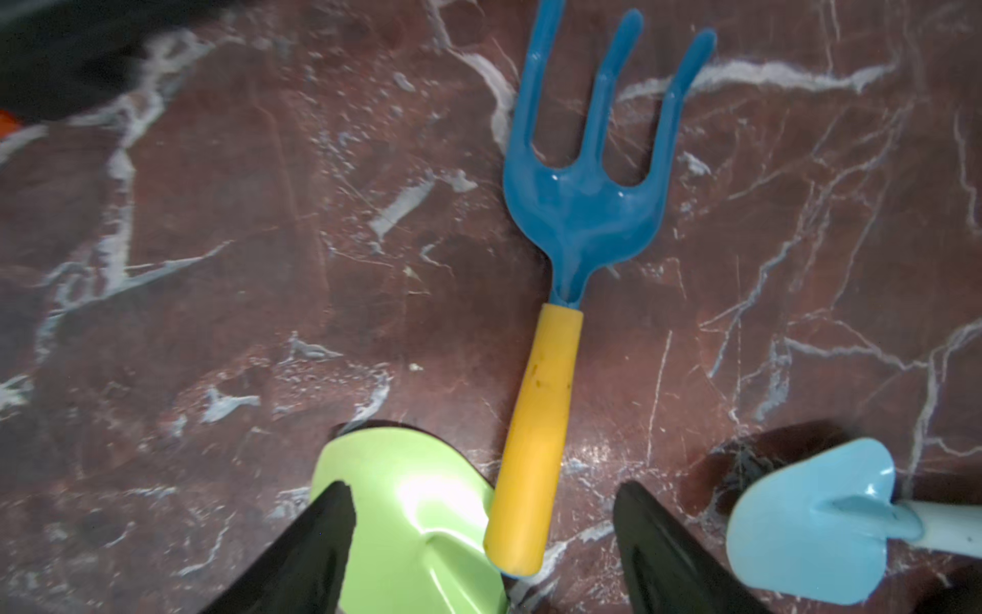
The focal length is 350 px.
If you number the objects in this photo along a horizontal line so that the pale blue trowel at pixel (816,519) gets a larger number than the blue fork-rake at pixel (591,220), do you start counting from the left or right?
left
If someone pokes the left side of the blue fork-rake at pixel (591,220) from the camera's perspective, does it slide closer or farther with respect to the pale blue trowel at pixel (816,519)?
closer
